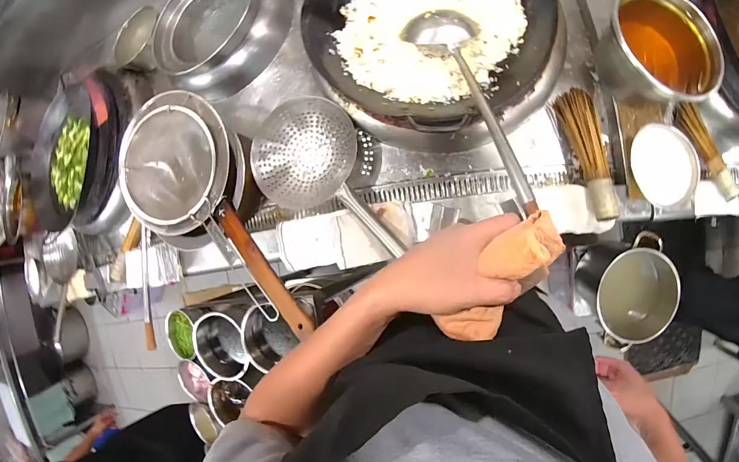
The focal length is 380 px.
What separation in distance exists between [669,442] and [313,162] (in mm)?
836

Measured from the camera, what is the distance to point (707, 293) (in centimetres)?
118.6

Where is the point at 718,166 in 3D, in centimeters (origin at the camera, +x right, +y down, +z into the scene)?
(75.2, -18.1, 54.7)

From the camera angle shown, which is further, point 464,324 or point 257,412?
point 257,412

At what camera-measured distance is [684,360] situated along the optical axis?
1.244 metres

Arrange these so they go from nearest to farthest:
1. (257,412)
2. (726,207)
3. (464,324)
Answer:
(464,324)
(257,412)
(726,207)

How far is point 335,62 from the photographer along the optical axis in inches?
24.51

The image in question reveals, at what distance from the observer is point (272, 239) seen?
83.1cm

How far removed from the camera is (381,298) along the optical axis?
32.1 cm

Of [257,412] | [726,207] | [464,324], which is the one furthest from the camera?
[726,207]

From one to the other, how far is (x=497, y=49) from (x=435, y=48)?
114 mm

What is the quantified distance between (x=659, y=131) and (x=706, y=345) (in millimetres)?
1460

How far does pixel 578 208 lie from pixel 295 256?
58.9 centimetres

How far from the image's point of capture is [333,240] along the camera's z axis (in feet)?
2.448

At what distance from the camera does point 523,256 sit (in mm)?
271

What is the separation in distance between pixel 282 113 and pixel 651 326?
1052 mm

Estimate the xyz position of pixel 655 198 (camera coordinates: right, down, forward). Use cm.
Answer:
(54.5, -8.4, 56.6)

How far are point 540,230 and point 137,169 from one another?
84.0 cm

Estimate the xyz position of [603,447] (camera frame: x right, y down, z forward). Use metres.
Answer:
(0.142, 0.131, 0.168)

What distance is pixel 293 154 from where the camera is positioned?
81.7 cm

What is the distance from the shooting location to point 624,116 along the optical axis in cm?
62.0
